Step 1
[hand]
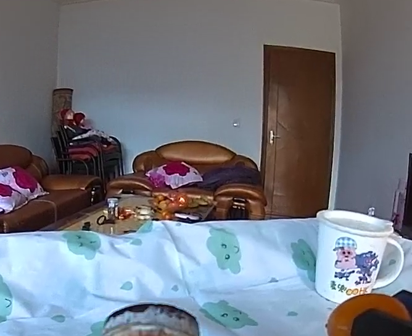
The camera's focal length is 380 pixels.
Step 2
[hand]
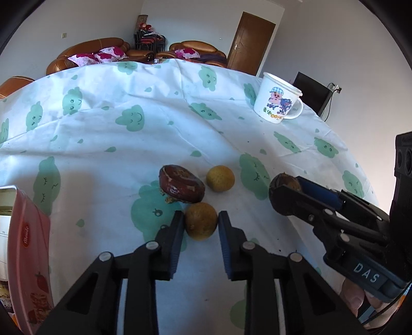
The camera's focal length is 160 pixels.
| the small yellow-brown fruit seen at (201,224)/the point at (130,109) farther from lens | the point at (130,109) |
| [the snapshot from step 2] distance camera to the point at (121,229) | 0.1 meters |
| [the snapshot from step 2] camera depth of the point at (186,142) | 0.2 meters |
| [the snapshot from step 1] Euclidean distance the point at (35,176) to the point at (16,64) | 1.4 meters |
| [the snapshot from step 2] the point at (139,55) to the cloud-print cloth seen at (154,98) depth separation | 2.0 meters |
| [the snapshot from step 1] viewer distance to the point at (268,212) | 4.5 meters |
